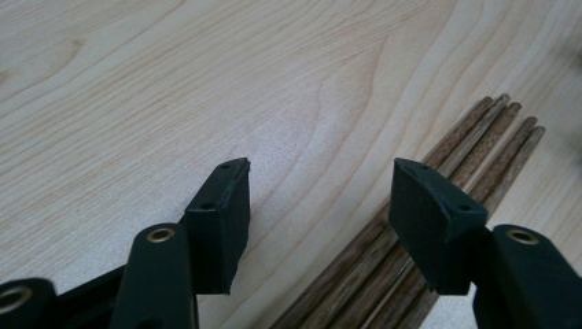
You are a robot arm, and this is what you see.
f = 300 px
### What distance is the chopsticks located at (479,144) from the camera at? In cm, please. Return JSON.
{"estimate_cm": 13.1}

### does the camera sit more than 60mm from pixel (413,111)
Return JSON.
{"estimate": true}

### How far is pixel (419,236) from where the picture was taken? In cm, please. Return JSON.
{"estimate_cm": 7.7}

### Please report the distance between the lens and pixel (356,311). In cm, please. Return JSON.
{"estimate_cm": 9.7}

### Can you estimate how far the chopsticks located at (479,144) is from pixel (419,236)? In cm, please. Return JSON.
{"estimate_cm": 7.9}

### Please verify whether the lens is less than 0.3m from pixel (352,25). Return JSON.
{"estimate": true}

